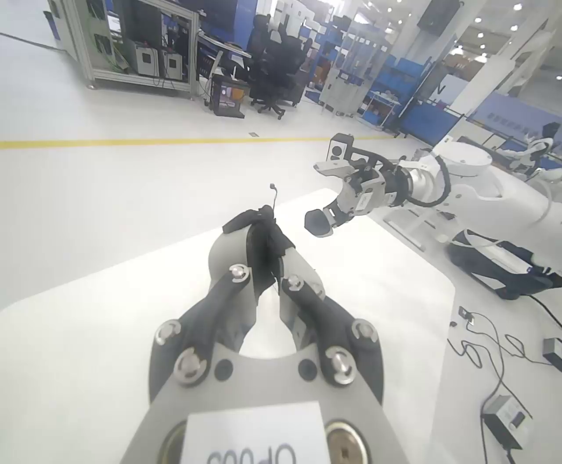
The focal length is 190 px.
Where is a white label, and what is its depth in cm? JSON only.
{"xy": [282, 434], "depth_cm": 4.7}
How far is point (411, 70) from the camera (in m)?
4.656
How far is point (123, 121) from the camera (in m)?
1.945
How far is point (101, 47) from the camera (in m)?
2.069
